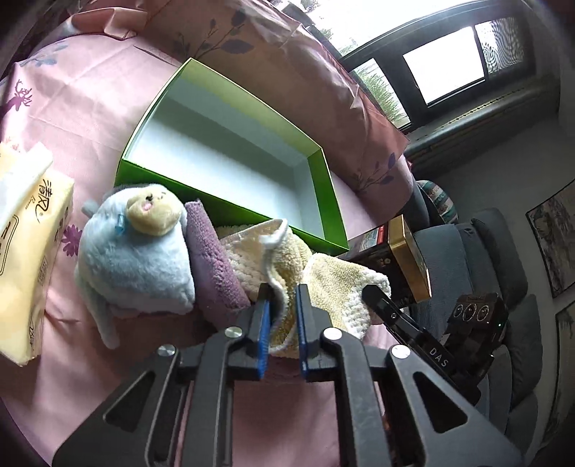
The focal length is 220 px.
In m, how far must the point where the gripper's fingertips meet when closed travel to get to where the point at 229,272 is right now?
0.037

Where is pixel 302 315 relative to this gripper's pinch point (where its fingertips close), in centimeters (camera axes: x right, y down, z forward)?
(0.6, 0.1, -3.7)

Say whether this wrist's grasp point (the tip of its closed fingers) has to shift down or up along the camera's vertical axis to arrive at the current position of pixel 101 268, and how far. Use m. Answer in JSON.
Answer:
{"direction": "up", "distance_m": 0.020}

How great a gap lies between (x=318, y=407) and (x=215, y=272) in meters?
0.229

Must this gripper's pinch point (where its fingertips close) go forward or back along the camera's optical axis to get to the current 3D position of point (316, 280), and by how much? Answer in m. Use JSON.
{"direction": "forward", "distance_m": 0.026}

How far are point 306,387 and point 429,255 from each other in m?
0.863

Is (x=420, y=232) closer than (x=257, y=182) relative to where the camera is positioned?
No

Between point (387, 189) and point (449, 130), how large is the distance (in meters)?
0.842

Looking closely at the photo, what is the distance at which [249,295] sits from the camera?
12.7cm

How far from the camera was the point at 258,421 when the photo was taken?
15.5cm

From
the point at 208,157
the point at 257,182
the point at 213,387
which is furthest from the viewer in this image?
the point at 257,182

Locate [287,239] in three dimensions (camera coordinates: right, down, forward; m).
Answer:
(-0.001, 0.003, 0.137)

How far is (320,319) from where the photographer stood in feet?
0.308

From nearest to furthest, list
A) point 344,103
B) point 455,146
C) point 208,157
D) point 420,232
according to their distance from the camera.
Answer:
1. point 208,157
2. point 344,103
3. point 420,232
4. point 455,146

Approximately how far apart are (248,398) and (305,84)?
56.4 centimetres

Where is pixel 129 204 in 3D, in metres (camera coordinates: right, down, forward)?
(-0.069, -0.013, 0.077)

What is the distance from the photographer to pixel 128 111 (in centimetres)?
17.7

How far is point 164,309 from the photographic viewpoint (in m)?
0.100

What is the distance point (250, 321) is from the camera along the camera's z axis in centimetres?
8.8

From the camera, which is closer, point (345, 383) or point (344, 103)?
point (345, 383)

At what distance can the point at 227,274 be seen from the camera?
12.5 centimetres

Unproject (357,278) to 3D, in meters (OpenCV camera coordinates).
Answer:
(0.062, 0.039, 0.189)

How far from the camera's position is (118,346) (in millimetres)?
109

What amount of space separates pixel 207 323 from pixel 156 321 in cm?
4.7

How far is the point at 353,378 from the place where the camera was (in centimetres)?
5.6

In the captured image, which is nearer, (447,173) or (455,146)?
(455,146)

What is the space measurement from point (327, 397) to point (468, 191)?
1.504 m
